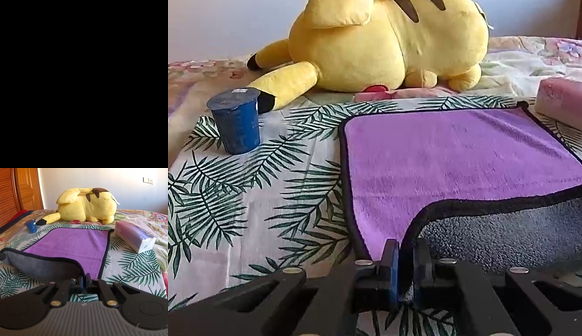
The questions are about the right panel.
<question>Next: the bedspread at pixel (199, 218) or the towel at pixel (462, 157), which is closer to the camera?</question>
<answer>the bedspread</answer>
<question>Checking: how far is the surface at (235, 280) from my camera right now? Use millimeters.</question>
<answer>222 mm</answer>
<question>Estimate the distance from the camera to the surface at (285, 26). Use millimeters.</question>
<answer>1426 mm</answer>
